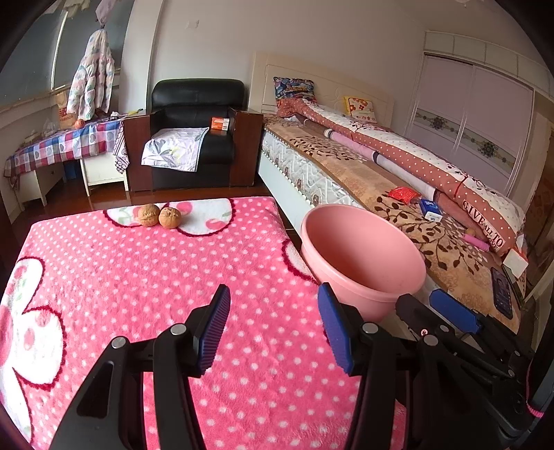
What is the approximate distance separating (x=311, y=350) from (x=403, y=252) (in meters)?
0.270

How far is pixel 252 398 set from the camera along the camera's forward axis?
0.149 meters

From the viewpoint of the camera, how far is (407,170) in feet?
2.104

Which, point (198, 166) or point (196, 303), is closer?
point (196, 303)

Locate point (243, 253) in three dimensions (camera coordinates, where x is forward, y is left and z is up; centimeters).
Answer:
(29.8, 4.5, -2.6)

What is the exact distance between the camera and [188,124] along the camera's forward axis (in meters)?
1.397

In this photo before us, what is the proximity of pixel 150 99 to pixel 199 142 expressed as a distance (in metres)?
0.899

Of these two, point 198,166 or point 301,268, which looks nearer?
point 301,268

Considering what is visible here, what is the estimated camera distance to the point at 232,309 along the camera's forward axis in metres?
0.226

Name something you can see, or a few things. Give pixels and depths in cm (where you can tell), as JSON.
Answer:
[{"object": "pink bin", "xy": [364, 255], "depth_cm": 43.3}, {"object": "checked side table", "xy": [62, 143]}, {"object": "blue-white tissue pack", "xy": [430, 209], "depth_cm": 46.5}, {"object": "phone", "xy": [502, 293]}, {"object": "black armchair", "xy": [218, 151], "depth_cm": 125.0}, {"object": "pink dotted blanket", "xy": [139, 277], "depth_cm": 22.8}]

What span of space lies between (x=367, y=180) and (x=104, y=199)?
5.264ft

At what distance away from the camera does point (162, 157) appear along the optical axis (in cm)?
111.9

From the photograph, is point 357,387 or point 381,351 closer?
point 381,351

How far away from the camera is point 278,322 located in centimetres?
22.1

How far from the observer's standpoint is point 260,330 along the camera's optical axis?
8.25 inches

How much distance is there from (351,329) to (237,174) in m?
1.446

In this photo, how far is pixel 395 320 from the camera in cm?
47.6

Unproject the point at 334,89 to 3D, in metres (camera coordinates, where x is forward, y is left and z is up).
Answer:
(1.724, -0.593, 1.459)
